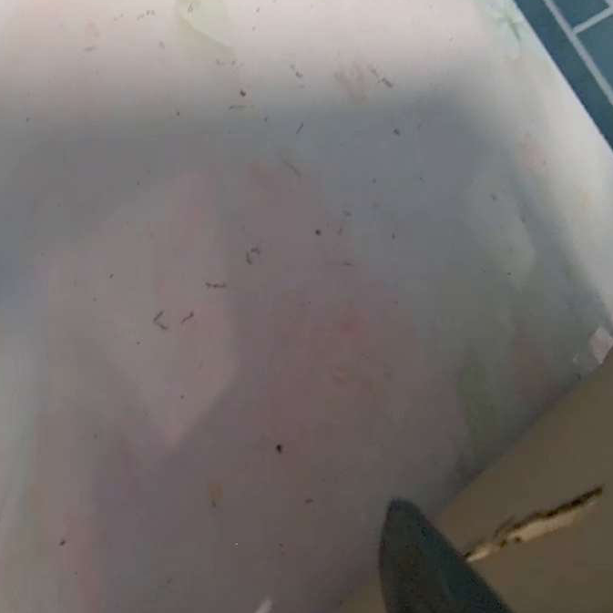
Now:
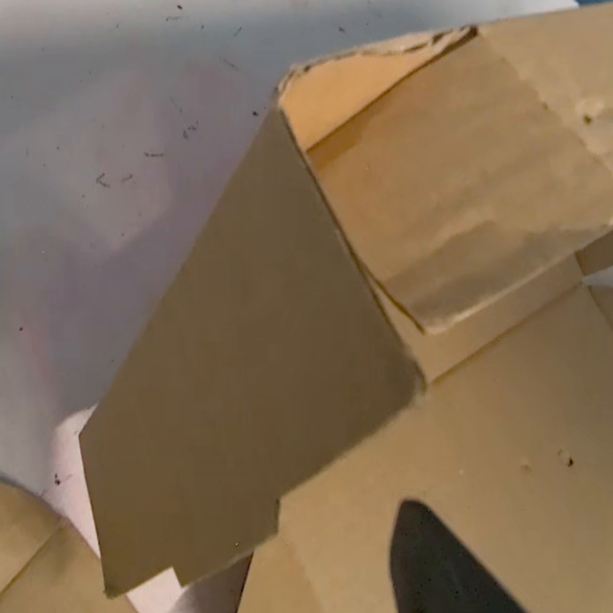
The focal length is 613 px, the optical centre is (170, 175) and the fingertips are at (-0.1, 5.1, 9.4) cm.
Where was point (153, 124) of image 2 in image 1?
[215, 244]
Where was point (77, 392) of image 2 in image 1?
out of view
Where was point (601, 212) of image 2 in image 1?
out of view
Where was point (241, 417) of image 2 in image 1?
out of view
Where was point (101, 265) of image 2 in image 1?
[158, 442]
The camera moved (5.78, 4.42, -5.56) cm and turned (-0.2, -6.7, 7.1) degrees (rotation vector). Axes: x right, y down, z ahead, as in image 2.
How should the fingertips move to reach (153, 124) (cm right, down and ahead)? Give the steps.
In image 1: (215, 244)
Lens distortion: small
With the camera's turn undone = (215, 244) rotated by (0.2, 6.7, -7.1) degrees = (296, 232)
Parallax in x = 296 - 153 = 143 px
Pixels from centre = 296 - 170 = 126 px
Depth = (focal length * move right - pixels from centre * move ahead) / parallax = (613 * 5.78 - 126 * (-5.56)) / 143 = (3543.14 - (-700.56)) / 143 = 4243.7 / 143 = 29.7 cm
Right of the camera ~ -0.8 cm
Down from the camera ~ -2.3 cm
From the fingertips = (right, down, depth) - fingertips = (-0.8, -2.3, 29.7) - (-0.1, 5.1, 9.4) = (-0.7, -7.4, 20.3) cm
Between the fingers? no
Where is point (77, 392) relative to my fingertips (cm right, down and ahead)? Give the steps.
In image 1: out of view, so can't triangulate
Depth ~ 22.9 cm
Right of the camera ~ -3.4 cm
Down from the camera ~ 7.5 cm
From the fingertips = (right, down, depth) - fingertips = (-3.4, 7.5, 22.9) - (-0.1, 5.1, 9.4) = (-3.3, 2.4, 13.5) cm
Between the fingers? no
